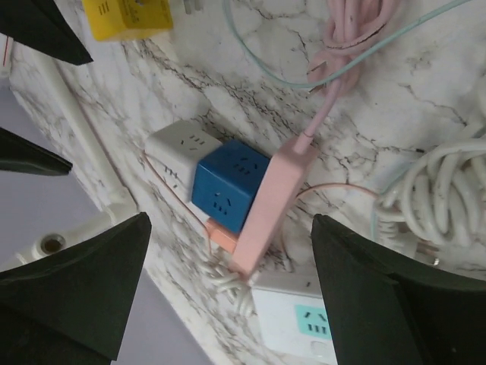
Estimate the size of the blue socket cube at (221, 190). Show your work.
Physical size ~ 8.0 cm
Endpoints: (211, 217), (242, 143)
Size in pixels = sqrt((242 - 211)**2 + (217 - 143)**2) = 80 px
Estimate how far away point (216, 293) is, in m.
0.467
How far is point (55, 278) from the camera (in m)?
0.076
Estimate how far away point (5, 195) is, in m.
0.547
